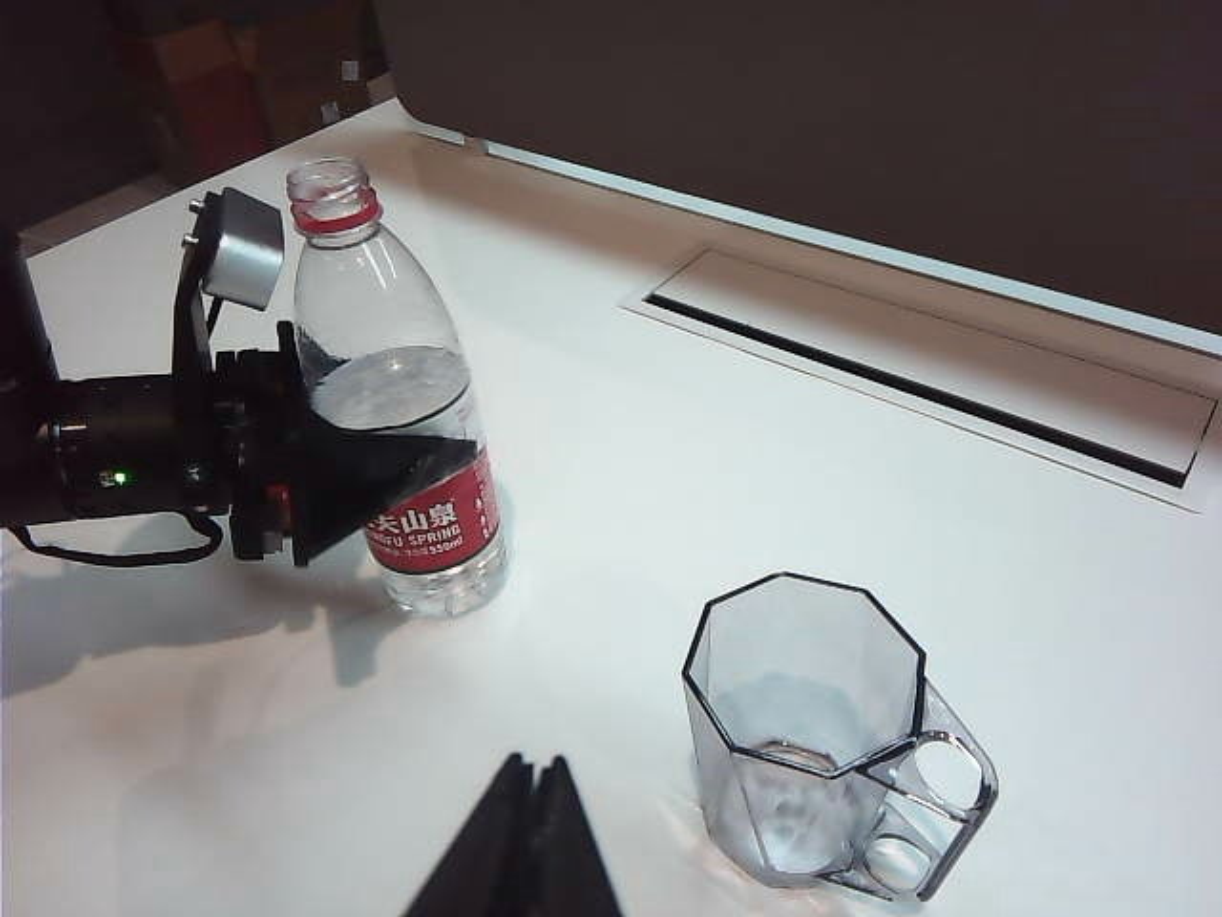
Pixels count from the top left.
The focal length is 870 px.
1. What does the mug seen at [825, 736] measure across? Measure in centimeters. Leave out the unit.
9.5
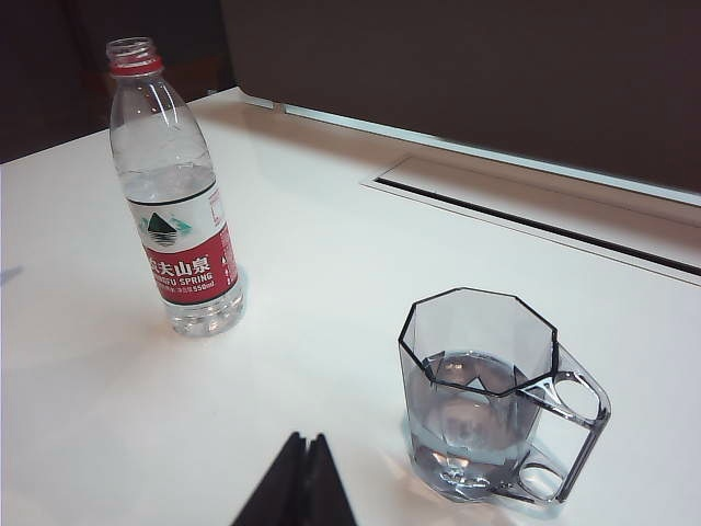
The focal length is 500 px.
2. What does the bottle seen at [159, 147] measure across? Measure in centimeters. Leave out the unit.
6.1
